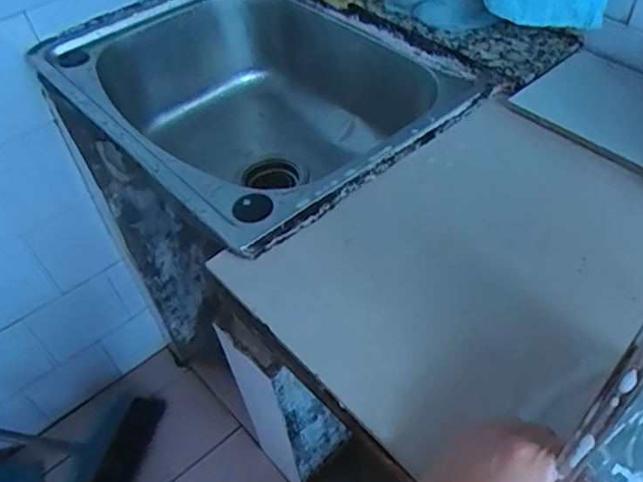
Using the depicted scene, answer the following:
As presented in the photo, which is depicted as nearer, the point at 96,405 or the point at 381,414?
the point at 381,414

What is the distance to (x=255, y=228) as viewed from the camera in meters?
0.535

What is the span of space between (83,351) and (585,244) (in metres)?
0.964

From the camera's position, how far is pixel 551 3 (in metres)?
0.601

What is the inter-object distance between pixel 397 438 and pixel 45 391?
934 millimetres

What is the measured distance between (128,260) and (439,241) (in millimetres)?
722

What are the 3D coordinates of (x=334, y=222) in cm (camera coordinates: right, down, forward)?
(1.3, -1.8, 54.7)

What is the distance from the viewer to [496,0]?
63.1cm

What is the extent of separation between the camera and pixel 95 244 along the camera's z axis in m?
1.056

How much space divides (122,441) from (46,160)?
53.8 centimetres

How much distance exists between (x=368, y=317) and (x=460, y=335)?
7.8cm

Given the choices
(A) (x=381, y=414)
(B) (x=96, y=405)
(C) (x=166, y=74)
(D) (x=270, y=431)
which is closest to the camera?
(A) (x=381, y=414)

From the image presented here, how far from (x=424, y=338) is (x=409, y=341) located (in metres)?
0.012

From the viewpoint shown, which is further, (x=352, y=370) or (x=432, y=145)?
(x=432, y=145)

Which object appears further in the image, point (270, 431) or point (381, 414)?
point (270, 431)

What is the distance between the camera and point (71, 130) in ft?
2.859

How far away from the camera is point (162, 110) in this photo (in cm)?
88.6

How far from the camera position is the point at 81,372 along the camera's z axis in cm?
114.7

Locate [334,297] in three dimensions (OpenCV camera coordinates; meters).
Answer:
(0.012, 0.049, 0.496)

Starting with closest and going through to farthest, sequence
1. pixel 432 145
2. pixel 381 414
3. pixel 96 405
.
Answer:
1. pixel 381 414
2. pixel 432 145
3. pixel 96 405

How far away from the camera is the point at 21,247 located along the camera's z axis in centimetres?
98.7

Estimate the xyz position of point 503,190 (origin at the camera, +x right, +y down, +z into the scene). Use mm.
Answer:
(178, -49, 549)

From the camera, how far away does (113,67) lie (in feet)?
2.586
